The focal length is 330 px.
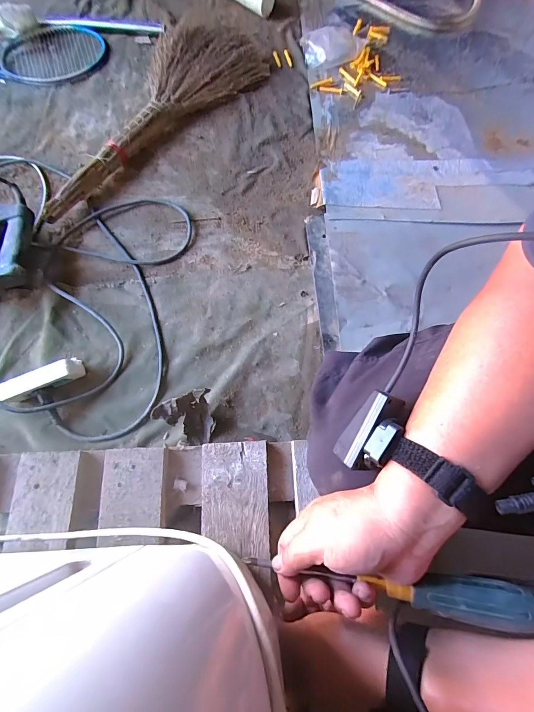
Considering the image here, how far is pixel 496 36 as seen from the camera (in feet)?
2.955

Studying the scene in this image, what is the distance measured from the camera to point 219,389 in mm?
602

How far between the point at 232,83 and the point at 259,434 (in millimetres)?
868

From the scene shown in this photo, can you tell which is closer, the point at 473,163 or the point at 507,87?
the point at 473,163

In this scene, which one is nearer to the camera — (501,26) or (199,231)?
(199,231)

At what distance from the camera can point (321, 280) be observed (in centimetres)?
66.8

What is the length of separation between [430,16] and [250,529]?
1354mm

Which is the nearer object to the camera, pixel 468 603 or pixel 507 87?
pixel 468 603

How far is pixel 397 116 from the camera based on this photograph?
2.700 feet

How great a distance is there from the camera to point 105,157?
2.385 ft

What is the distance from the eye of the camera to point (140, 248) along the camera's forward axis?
708mm

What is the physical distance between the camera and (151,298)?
2.208 feet

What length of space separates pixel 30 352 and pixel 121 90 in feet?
2.392

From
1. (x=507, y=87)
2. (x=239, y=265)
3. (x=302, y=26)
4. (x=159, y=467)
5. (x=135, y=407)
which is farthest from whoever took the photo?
(x=302, y=26)

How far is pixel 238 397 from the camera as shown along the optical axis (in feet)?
1.981

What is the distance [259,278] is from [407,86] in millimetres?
675

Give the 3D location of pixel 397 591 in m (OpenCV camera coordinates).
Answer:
(0.104, 0.188, 0.266)

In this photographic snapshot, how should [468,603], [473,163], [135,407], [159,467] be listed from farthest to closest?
[473,163] → [135,407] → [159,467] → [468,603]

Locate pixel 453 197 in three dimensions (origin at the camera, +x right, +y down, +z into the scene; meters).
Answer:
(0.413, -0.350, 0.739)

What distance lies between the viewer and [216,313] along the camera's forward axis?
2.177 ft

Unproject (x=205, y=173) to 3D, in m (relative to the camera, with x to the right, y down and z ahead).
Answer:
(-0.143, -0.428, 0.779)

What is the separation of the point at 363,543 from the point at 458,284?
59.9 cm

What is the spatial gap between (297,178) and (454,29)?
2.170 ft
